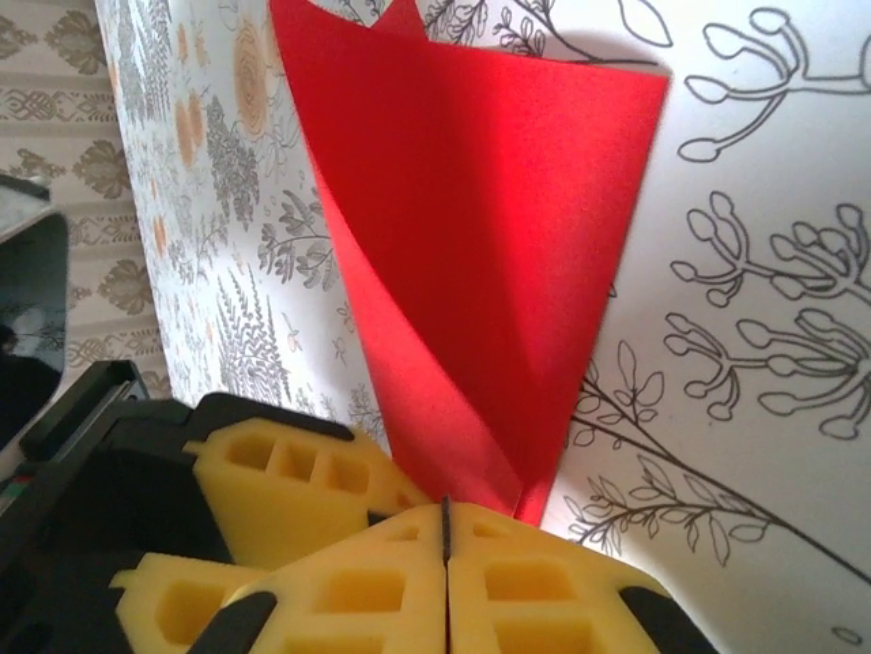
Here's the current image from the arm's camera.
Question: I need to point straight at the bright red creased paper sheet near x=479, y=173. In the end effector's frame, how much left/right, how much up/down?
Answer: Right by 0.6 centimetres, up by 5.6 centimetres.

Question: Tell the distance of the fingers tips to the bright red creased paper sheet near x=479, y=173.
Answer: About 6.4 centimetres.

